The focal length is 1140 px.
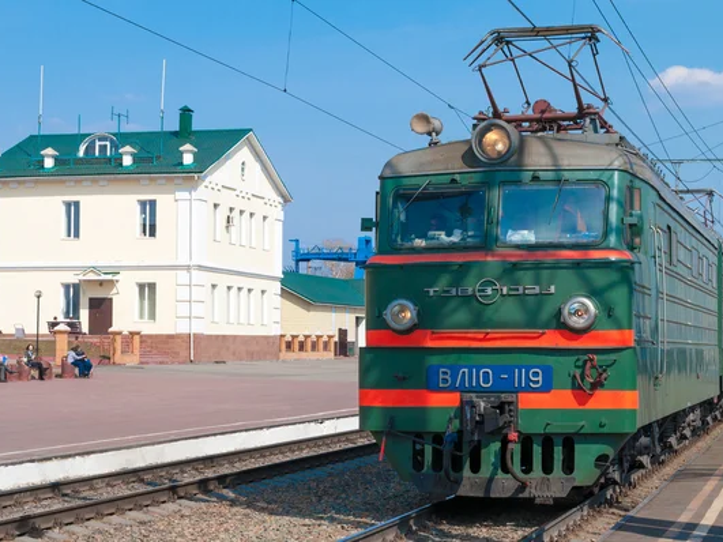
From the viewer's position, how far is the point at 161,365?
45.1 metres

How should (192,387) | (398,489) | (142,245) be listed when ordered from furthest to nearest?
(142,245)
(192,387)
(398,489)

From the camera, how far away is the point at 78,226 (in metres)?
49.9

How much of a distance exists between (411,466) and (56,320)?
135 feet

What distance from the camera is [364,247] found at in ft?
226

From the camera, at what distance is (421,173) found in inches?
423

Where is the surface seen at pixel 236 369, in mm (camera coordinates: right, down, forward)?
(-4913, 3872, 44821)

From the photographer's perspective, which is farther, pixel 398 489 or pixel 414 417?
pixel 398 489

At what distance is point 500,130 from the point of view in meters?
10.5

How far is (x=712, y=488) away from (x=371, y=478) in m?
4.15

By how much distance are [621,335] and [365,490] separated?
4481 mm

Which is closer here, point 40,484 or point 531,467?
point 531,467

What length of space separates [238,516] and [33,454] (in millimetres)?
5904

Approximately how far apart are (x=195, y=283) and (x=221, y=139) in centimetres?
749

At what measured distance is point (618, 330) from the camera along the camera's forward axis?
9983 mm

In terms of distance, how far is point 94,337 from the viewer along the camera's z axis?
44707 millimetres

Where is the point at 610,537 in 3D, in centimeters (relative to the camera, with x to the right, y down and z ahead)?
(210, 224, 961)

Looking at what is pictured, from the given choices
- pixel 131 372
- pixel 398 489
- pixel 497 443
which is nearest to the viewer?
pixel 497 443

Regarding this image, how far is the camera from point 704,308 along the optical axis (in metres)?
15.9

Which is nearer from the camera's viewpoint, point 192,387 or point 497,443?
point 497,443

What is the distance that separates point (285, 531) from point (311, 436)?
10060mm

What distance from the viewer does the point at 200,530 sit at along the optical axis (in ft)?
34.9

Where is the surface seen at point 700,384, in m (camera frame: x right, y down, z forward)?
(4.55, 1.52, 15.28)
